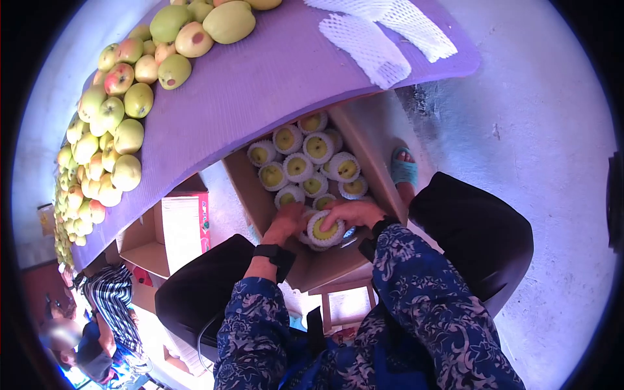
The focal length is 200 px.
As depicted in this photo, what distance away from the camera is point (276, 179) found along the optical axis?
518mm

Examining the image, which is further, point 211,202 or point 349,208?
point 211,202

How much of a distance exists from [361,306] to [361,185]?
0.453 meters

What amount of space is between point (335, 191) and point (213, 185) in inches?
18.46

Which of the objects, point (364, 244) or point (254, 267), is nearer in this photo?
point (254, 267)

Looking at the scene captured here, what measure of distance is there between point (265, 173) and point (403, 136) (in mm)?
457

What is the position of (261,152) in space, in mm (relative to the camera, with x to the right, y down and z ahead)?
(-158, -138, 532)

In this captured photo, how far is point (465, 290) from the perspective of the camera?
0.618 feet

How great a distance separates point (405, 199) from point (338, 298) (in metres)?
0.424

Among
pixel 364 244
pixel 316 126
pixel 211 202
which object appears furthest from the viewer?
pixel 211 202

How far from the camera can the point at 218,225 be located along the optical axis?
0.703 meters

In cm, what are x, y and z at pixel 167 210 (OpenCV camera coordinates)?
(-43.8, 2.5, 46.0)

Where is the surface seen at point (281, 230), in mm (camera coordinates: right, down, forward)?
(-68, 54, 372)

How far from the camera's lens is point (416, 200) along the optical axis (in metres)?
0.469

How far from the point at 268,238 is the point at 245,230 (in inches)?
15.13

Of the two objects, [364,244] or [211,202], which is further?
[211,202]

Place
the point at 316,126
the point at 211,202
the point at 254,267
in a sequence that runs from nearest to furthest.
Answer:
the point at 254,267, the point at 316,126, the point at 211,202

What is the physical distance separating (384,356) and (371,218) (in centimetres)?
24.4

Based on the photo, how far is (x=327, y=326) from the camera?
1.802 ft

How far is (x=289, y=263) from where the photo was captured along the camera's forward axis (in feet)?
1.262

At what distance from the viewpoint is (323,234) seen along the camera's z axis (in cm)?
43.0

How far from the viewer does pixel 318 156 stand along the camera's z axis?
0.515 metres

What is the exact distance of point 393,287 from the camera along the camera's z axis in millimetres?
278
